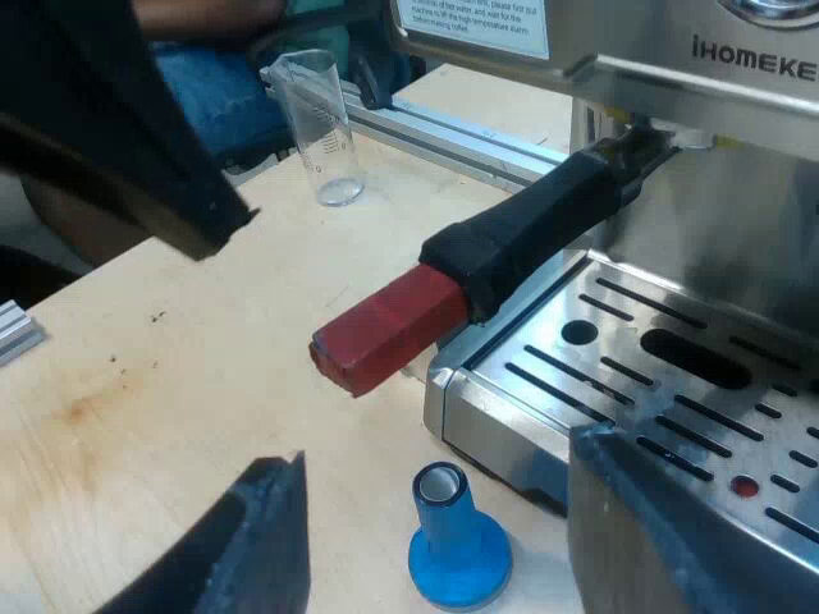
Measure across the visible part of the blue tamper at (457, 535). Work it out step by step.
Physical span ≈ 4.7 cm
Endpoints: (413, 535), (508, 535)
Span in pixels = 508 − 413 = 95 px
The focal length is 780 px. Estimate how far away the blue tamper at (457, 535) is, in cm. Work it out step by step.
Depth = focal length × physical span ÷ span in pixels = 780 × 4.7 ÷ 95 = 38.6 cm
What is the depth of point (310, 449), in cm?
46.2
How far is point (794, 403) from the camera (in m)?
0.356
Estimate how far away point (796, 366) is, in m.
0.372
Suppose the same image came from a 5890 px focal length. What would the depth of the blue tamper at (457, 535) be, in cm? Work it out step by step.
Depth = focal length × physical span ÷ span in pixels = 5890 × 4.7 ÷ 95 = 291.4 cm
